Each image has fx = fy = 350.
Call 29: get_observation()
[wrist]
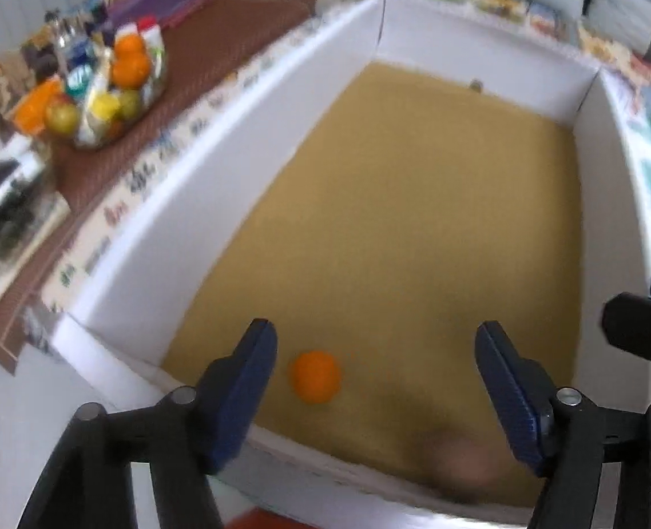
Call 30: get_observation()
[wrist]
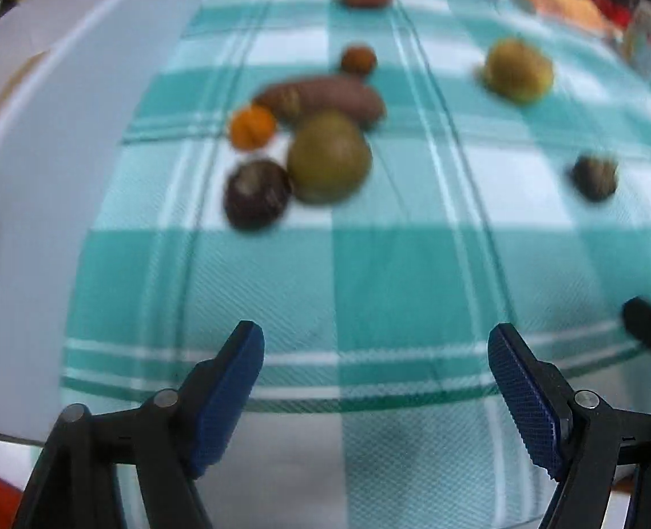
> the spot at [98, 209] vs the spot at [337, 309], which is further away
The spot at [98, 209].
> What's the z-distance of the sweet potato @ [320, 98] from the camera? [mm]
208 millimeters.
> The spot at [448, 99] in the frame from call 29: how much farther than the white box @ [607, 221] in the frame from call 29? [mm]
145 millimeters.
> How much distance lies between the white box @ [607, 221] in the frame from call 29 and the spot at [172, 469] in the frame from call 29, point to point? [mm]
326 millimeters.
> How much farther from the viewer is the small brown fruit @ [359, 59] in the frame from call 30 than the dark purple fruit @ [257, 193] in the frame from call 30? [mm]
71 millimeters.
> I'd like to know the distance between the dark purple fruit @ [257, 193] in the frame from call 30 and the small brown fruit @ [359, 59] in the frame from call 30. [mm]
158 millimeters.
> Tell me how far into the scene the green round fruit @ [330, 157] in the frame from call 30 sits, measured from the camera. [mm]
175 millimeters.
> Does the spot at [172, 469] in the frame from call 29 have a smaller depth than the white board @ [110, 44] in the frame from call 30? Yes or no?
Yes.
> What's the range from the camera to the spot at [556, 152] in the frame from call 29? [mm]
332 millimeters.
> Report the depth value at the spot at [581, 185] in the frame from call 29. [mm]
305 millimeters.
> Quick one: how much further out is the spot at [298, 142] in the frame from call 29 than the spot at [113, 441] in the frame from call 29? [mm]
257 millimeters.
